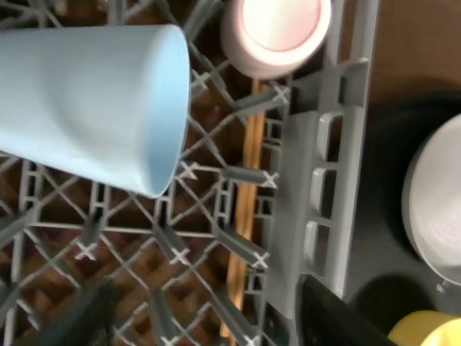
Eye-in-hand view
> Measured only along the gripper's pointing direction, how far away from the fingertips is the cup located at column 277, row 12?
Something like 14.6 centimetres.
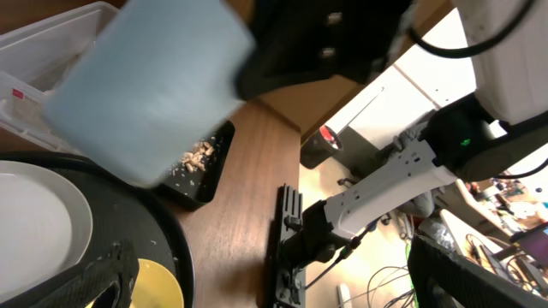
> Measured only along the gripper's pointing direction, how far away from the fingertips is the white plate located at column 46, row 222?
Something like 21.3 centimetres.
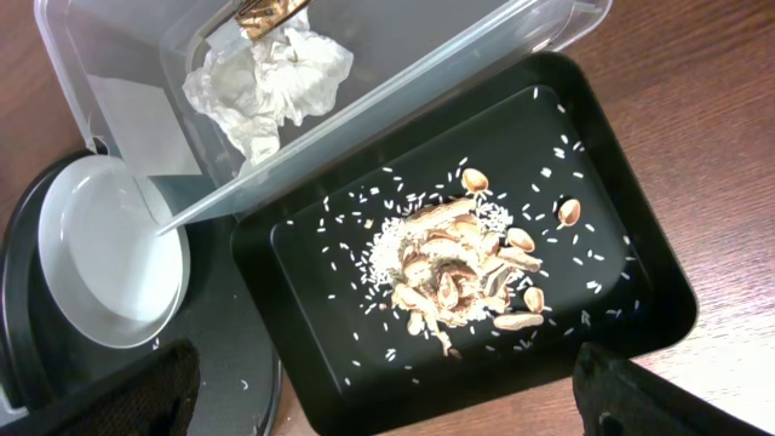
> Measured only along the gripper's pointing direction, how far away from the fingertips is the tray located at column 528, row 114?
Something like 20.5 centimetres.
